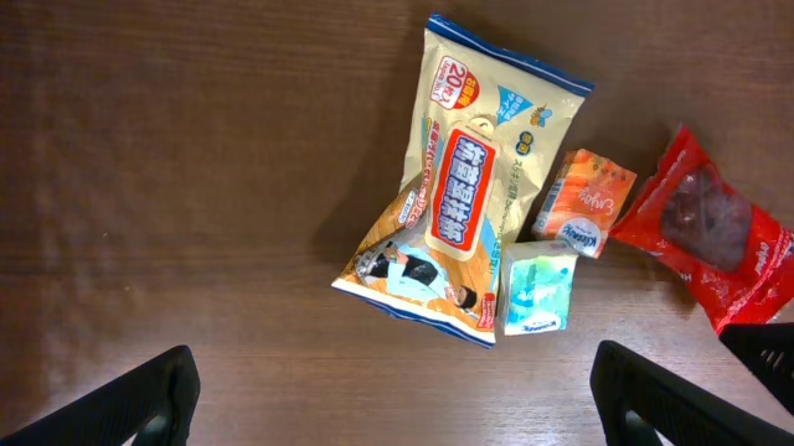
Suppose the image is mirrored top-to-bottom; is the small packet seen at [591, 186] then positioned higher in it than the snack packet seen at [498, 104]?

yes

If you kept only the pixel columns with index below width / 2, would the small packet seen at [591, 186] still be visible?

no

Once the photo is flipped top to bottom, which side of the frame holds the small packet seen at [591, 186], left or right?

right

